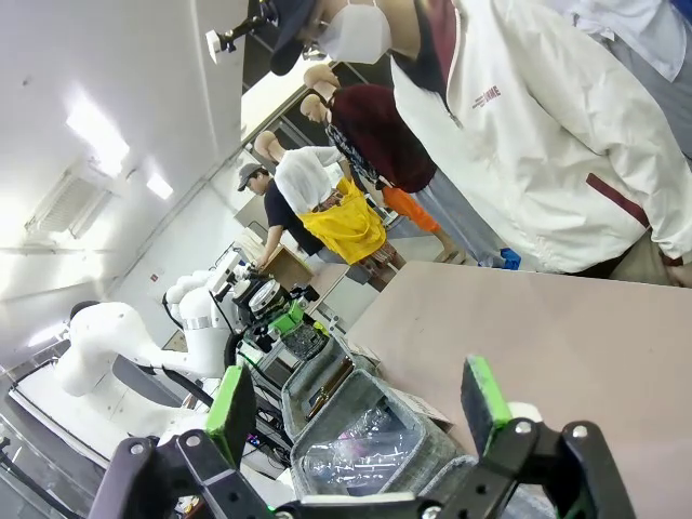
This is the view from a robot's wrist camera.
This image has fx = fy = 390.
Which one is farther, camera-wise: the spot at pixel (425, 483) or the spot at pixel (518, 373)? The spot at pixel (518, 373).
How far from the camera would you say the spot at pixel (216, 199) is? 5404 mm.
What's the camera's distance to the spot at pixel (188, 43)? 2324 mm.
